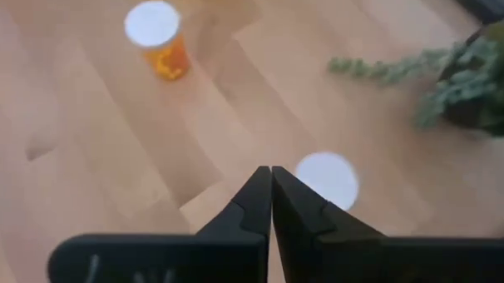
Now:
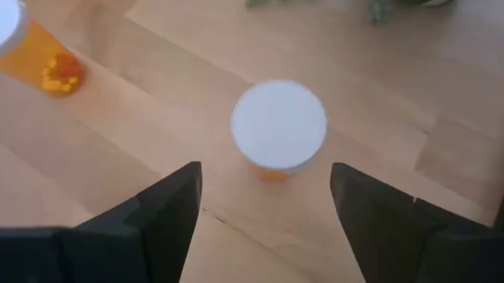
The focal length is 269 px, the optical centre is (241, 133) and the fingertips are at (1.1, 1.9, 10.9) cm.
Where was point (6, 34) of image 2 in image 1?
[164, 38]
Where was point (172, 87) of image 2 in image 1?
[249, 110]
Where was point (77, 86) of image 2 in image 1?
[179, 77]
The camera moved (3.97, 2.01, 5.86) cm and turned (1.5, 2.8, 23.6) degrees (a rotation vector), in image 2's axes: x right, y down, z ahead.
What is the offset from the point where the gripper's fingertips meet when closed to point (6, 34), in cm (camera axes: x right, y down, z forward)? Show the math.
Match in image 1: (164, 38)
Lens distortion: small
Corrected for the turn = (164, 38) rotated by (-1.5, -2.8, -23.6) degrees = (120, 86)
Disparity in x = 120 - 6 = 114 px
Pixels from centre = 120 - 241 = -121 px
Depth = (focal length * move right - pixels from centre * move ahead) / disparity = (269 * 3.97 - (-121) * 5.86) / 114 = (1067.93 - (-709.06)) / 114 = 1776.99 / 114 = 15.6 cm
Right of the camera: about -13.8 cm
Down from the camera: about -5.8 cm
From the fingertips = (right, down, depth) - fingertips = (-13.8, -5.8, 15.6) - (1.1, 1.9, 10.9) = (-14.9, -7.7, 4.7) cm
Between the fingers? no
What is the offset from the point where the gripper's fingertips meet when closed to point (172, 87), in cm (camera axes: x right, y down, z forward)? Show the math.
Match in image 1: (249, 110)
Lens distortion: small
Corrected for the turn = (249, 110) rotated by (-1.5, -2.8, -23.6) degrees = (228, 118)
Disparity in x = 228 - 172 = 56 px
Pixels from centre = 228 - 241 = -13 px
Depth = (focal length * move right - pixels from centre * move ahead) / disparity = (269 * 3.97 - (-13) * 5.86) / 56 = (1067.93 - (-76.18)) / 56 = 1144.11 / 56 = 20.4 cm
Right of the camera = (x - centre x) * depth / focal length = (172 - 241) * 20.4 / 269 = -5.2 cm
Down from the camera = (y - centre y) * depth / focal length = (87 - 133) * 20.4 / 269 = -3.5 cm
From the fingertips = (right, down, depth) - fingertips = (-5.2, -3.5, 20.4) - (1.1, 1.9, 10.9) = (-6.3, -5.4, 9.5) cm
Between the fingers? no
